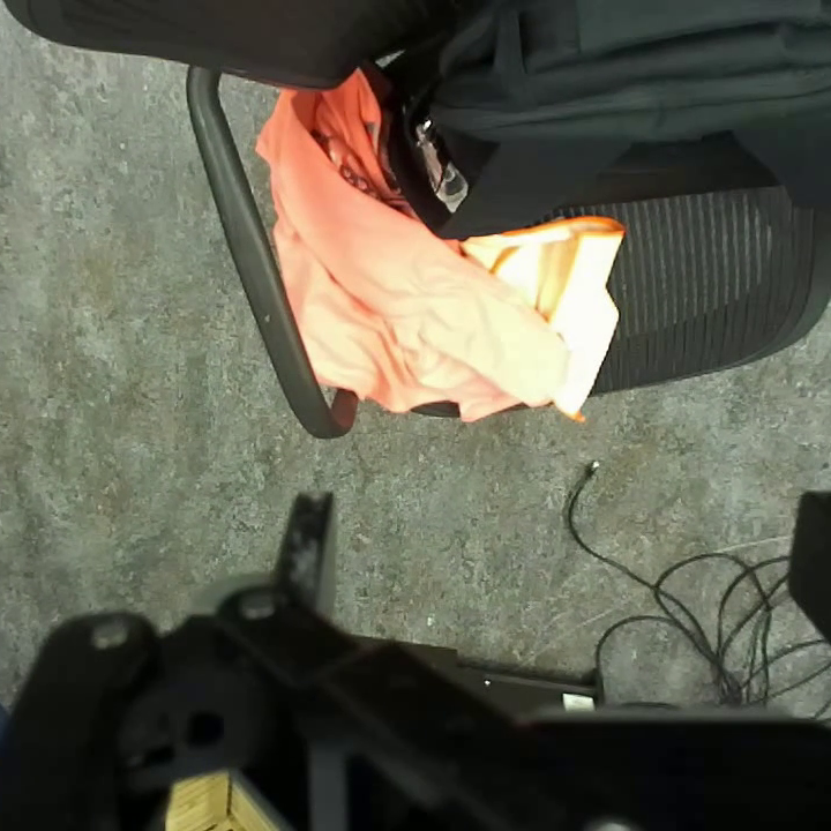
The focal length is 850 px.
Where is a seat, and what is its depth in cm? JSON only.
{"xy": [731, 263], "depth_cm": 89.2}
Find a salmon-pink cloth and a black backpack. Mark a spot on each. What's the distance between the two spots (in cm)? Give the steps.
Salmon-pink cloth: pixel (423, 332), depth ~ 86.7 cm
Black backpack: pixel (592, 102), depth ~ 43.6 cm
Gap across the image ~ 10.5 cm
Depth gap = 86.7 - 43.6 = 43.1 cm
Distance = sqrt(gap across the image**2 + depth gap**2) = sqrt(10.5**2 + 43.1**2) = 44.4 cm
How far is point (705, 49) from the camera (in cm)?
41.2
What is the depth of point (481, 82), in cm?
44.4
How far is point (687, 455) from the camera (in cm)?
158.6
